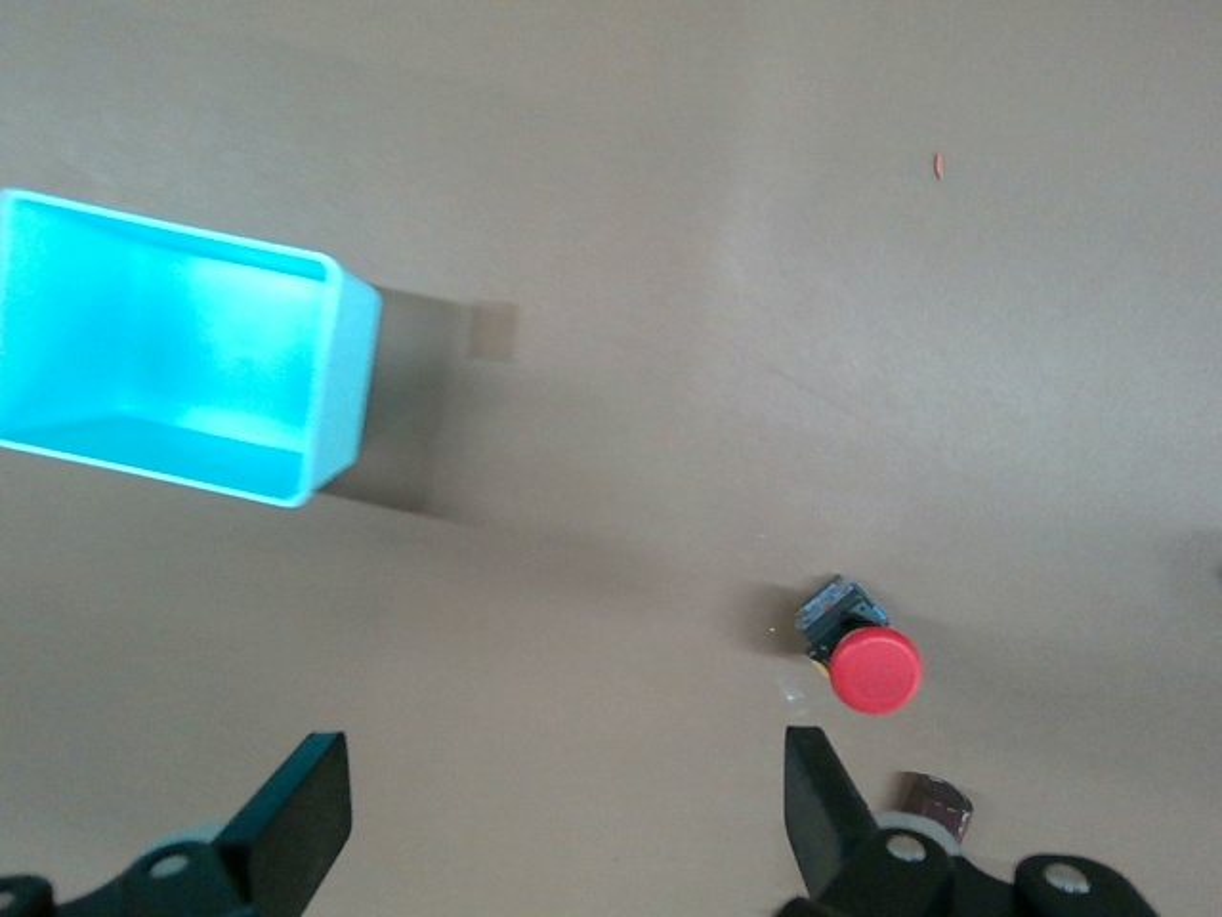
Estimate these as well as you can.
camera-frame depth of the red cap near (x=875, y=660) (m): 0.310
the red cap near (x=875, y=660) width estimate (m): 0.038
